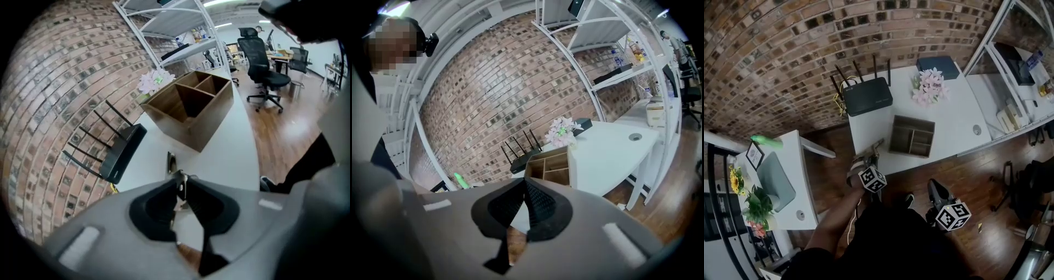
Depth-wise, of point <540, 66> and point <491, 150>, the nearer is point <540, 66>.
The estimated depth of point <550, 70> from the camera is 603 millimetres.
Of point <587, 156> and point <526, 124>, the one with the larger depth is point <526, 124>.
